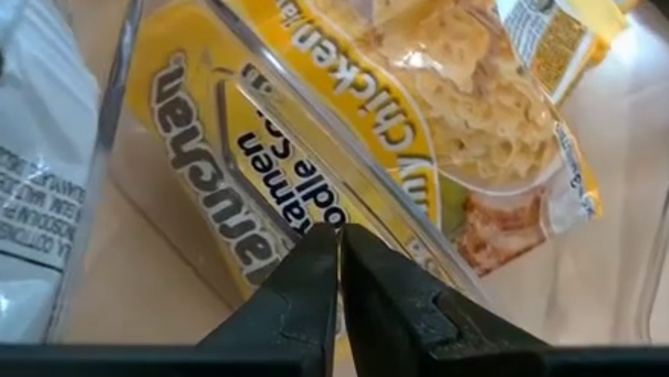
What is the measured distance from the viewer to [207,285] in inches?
6.45

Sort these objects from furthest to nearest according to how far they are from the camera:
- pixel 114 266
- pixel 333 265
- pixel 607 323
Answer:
pixel 607 323
pixel 114 266
pixel 333 265

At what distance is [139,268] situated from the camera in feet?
0.507

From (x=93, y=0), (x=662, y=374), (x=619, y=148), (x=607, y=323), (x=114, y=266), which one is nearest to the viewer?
(x=662, y=374)

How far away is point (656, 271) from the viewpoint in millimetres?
317

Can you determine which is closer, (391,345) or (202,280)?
(391,345)

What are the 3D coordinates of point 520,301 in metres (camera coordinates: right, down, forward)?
(0.088, 0.054, 0.244)

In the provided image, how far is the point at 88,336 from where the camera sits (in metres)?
0.140

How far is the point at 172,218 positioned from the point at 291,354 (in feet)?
0.454

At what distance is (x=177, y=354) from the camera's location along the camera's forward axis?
0.035 metres

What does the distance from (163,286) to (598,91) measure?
33.5 cm

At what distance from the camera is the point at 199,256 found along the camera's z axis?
16.5cm

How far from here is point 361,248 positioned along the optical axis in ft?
0.303

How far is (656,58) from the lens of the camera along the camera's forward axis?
440 millimetres

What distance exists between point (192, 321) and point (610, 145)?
1.002ft

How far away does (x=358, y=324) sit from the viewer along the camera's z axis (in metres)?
0.092

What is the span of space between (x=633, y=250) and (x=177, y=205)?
277 millimetres

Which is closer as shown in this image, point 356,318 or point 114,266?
point 356,318

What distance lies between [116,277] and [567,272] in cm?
22.6

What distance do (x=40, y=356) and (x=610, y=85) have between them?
0.419m

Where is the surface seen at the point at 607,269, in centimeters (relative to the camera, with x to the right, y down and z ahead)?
(15.3, 4.6, 29.1)

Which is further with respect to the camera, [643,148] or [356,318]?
[643,148]

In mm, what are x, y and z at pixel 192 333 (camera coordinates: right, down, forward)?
(-46, 46, 156)
